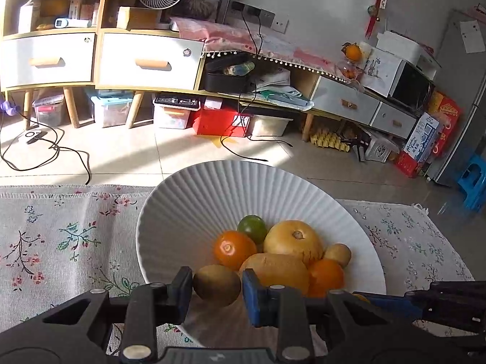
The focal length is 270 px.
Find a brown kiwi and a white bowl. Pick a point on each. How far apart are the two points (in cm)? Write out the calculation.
Brown kiwi: pixel (216, 285), depth ≈ 13.9 cm
White bowl: pixel (196, 204), depth ≈ 23.0 cm
Gap across the image ≈ 4.9 cm
Depth gap = 23.0 - 13.9 = 9.1 cm
Total distance = √(gap across the image² + depth gap²) = √(4.9² + 9.1²) = 10.3 cm
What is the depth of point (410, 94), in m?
1.165
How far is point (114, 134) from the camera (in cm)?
95.6
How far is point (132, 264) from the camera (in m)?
0.197
